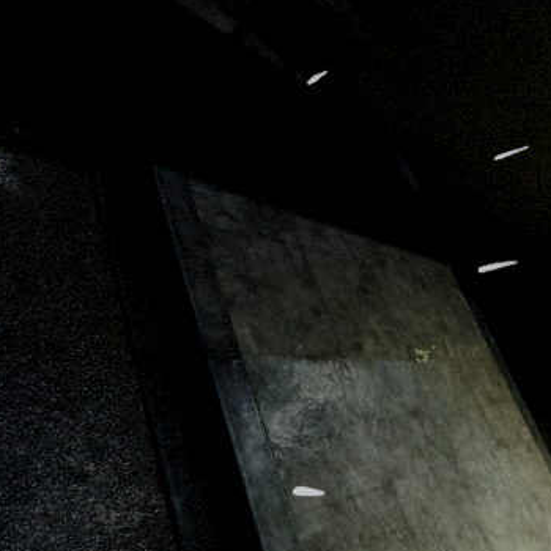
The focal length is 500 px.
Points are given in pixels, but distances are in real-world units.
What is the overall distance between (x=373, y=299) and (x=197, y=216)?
2.34 m

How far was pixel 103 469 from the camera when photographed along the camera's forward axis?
3002 mm

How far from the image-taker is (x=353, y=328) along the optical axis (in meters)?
5.15

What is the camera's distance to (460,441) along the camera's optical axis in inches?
209

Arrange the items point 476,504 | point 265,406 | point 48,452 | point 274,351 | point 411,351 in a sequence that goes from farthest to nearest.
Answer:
point 411,351 → point 476,504 → point 274,351 → point 265,406 → point 48,452

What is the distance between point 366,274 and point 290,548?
3.54m

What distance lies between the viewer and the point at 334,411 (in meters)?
4.21

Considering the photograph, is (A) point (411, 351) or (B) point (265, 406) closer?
(B) point (265, 406)

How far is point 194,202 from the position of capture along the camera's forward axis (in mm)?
4606

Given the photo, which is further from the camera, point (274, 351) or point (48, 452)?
point (274, 351)

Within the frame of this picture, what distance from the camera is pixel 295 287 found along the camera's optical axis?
4878 millimetres

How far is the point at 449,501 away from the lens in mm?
4544

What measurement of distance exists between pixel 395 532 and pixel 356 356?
170 centimetres

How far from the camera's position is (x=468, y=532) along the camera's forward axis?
14.6 feet

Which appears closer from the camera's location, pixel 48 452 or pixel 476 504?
pixel 48 452

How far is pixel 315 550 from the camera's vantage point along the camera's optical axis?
325 cm

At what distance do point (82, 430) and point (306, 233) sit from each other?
3.23 metres

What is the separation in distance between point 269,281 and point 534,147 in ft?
12.4

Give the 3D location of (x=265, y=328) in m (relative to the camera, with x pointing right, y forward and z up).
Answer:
(-0.06, 4.25, -0.46)

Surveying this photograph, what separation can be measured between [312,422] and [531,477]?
3934mm

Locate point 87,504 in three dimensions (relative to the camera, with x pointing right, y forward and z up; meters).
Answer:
(-1.05, 2.83, -1.30)

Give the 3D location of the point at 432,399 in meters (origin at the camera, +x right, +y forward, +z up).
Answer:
(1.79, 5.41, -1.41)

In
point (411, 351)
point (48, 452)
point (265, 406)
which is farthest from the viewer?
point (411, 351)
